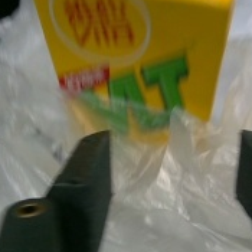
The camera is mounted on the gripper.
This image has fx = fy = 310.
The range from the camera to the yellow carton at (136, 35) is 10 centimetres.
Along the camera's viewing axis, pixel (114, 229) is 15 centimetres out.
The range from the camera to pixel (141, 61) is 11 centimetres.
From where the picture was taken, pixel (208, 190) is about 15 centimetres away.
From the yellow carton at (136, 35) to pixel (217, 232) it is 10 centimetres.
